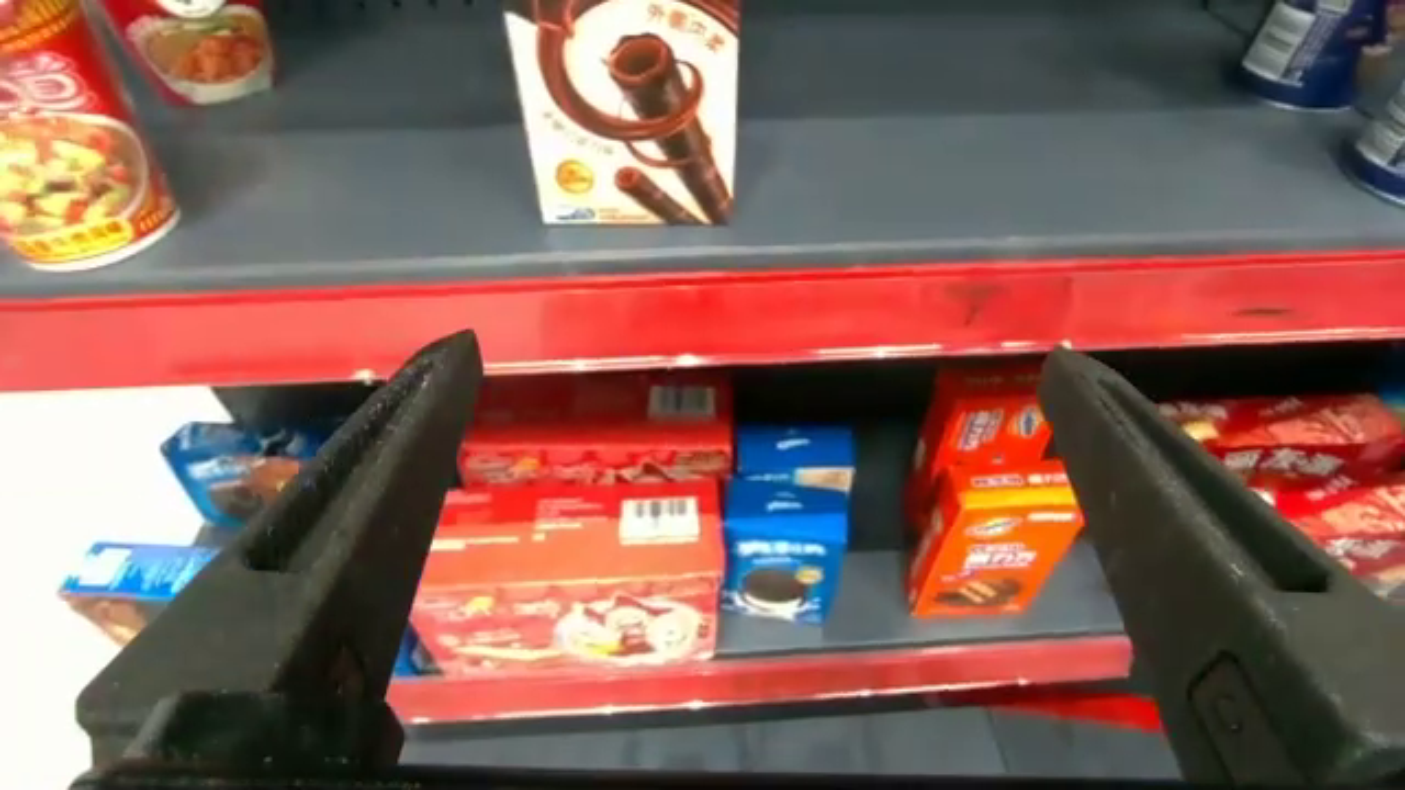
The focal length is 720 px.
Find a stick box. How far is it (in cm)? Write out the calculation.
Position in the image: (626, 110)
Edges: (523, 113), (736, 113)
Size in the image = 736 - 523 = 213 px
Real size ≈ 8.5 cm
Distance = focal length * real size / size in the image = 720 * 8.5 / 213 = 28.7 cm
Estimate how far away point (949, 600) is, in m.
0.623
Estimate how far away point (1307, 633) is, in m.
0.071
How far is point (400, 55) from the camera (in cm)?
44.8
